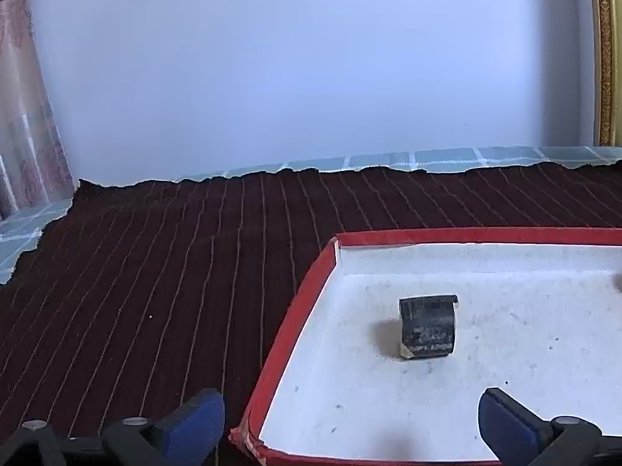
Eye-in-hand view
Which way should the dark striped cloth at [124, 282] slide to get closer to the centre of the photo, left or right? Return JSON.
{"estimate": "right"}

To push the stubby cylinder at [428, 328] off the nearer of the photo's left and right edges, which side of it do I poke, left or right? Return JSON.
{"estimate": "left"}

To put the dark striped cloth at [124, 282] dead centre, is aiming the camera a bit more to the left the correct fix? Return JSON.
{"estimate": "yes"}

